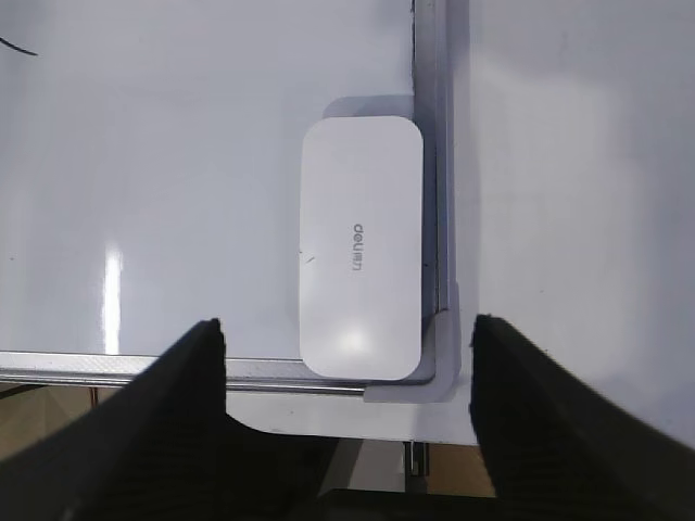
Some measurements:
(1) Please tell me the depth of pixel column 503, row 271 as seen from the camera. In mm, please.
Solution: 289 millimeters
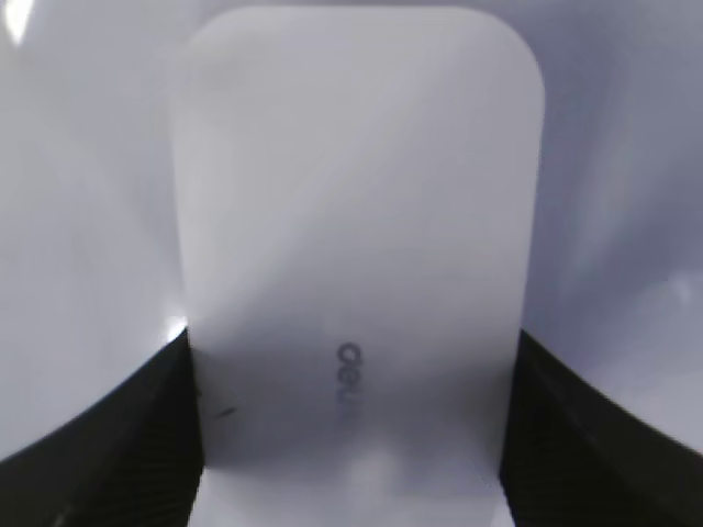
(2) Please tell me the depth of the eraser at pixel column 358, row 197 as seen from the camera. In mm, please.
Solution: 94 millimeters
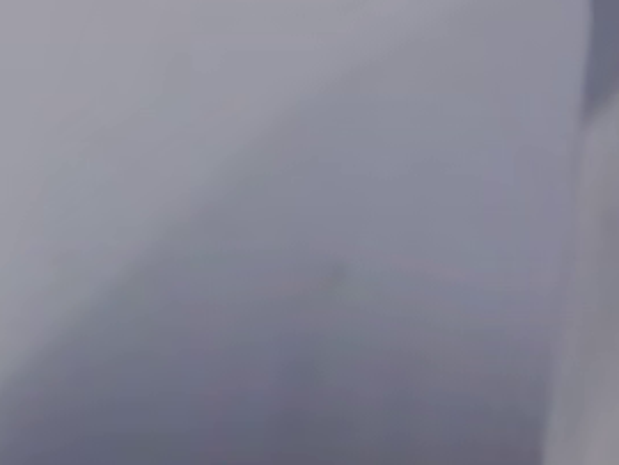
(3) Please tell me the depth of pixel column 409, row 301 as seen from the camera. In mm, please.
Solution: 100 millimeters
